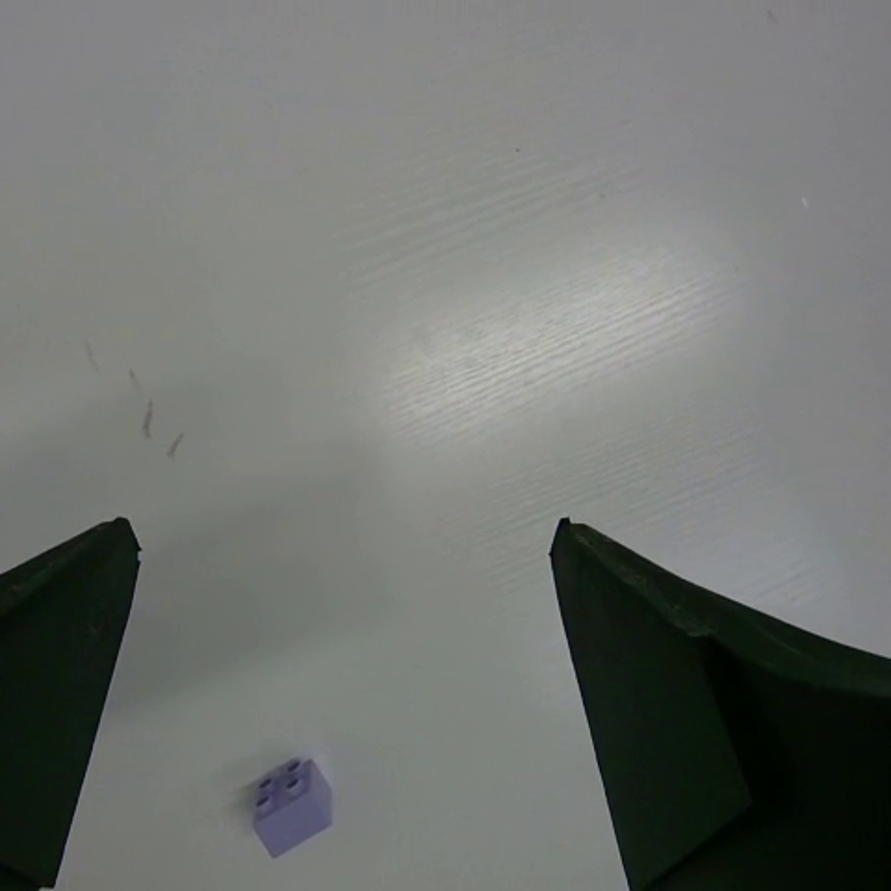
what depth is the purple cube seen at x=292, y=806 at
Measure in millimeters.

331 millimeters.

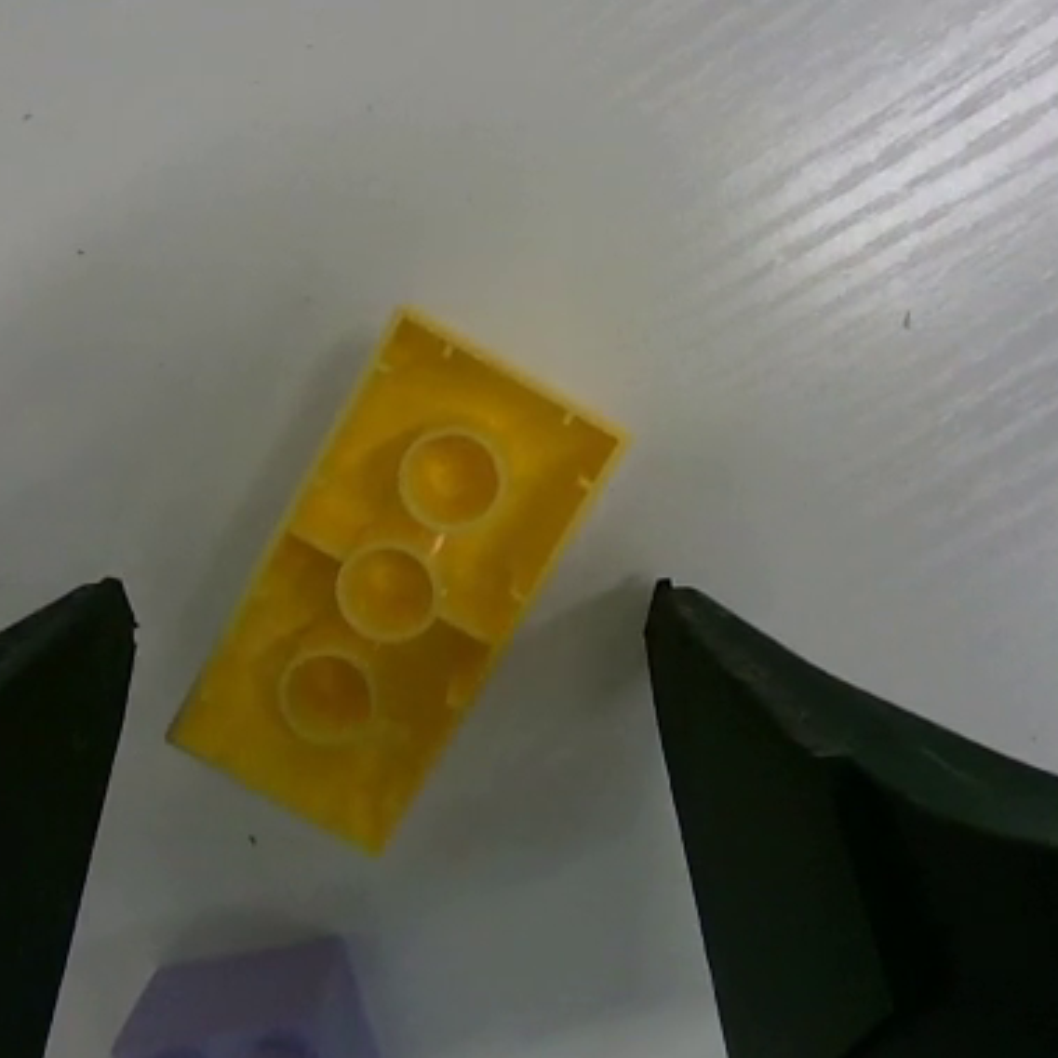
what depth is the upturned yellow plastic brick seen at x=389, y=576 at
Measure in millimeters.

134 millimeters.

